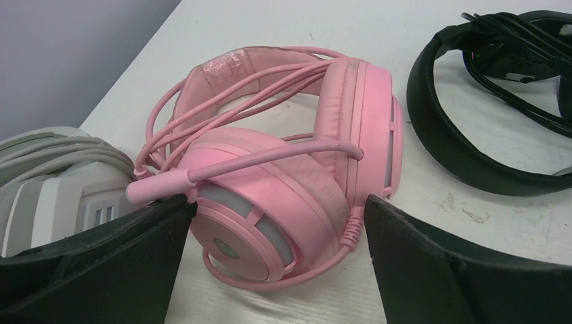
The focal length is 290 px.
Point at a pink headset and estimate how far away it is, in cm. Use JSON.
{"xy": [278, 192], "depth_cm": 11.9}
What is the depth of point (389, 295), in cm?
11.0
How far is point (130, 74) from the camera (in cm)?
32.6
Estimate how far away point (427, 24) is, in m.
0.350
